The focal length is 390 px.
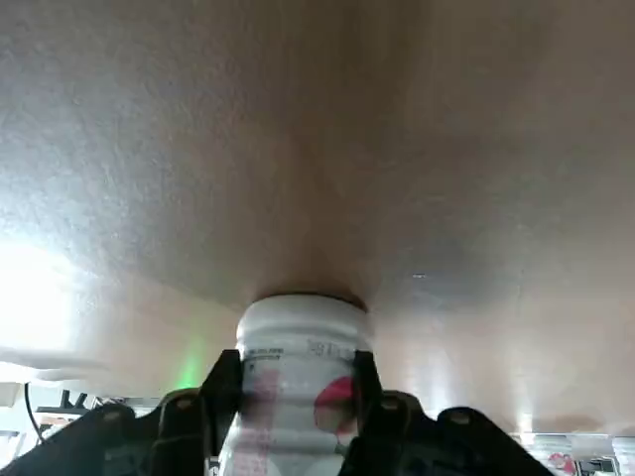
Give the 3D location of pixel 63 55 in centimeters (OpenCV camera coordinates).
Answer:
(-4.5, -3.3, 6.6)

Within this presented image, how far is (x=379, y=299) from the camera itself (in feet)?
0.52

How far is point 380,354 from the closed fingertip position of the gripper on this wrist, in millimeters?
96

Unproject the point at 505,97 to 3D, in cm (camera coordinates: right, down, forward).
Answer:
(3.3, -2.6, 6.9)

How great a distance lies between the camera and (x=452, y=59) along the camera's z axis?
0.207 feet

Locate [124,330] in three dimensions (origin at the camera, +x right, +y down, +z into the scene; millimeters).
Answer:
(-120, 54, 235)

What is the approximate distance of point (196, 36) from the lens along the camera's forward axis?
0.06 metres

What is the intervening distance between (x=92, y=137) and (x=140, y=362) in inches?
11.82

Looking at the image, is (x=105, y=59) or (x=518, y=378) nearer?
(x=105, y=59)

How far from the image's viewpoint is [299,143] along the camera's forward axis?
3.26 inches

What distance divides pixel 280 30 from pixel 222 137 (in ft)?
0.09

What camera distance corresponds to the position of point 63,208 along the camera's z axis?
0.371ft

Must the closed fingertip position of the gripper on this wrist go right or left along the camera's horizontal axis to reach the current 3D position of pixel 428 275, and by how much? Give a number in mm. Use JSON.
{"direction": "right", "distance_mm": 46}

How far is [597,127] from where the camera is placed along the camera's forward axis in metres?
0.07

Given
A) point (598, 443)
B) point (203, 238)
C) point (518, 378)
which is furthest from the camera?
point (598, 443)

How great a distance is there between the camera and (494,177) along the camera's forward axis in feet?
0.29

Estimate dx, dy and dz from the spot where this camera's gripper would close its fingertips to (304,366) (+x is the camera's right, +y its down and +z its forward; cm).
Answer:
(0.3, -0.7, -1.8)

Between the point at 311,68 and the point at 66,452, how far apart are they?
0.323 ft

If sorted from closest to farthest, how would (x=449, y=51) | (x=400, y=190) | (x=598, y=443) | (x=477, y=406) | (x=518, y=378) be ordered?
(x=449, y=51) < (x=400, y=190) < (x=518, y=378) < (x=477, y=406) < (x=598, y=443)

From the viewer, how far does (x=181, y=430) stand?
9.4 cm

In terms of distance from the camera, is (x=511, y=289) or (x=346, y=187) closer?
(x=346, y=187)

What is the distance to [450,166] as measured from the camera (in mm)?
86

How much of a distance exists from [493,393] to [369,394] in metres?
0.29

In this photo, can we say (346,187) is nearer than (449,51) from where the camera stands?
No

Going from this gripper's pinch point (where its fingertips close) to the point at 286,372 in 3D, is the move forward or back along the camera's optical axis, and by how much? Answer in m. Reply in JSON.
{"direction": "back", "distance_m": 0.019}

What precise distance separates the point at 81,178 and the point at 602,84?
0.379ft

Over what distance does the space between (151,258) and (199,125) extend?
7.5cm
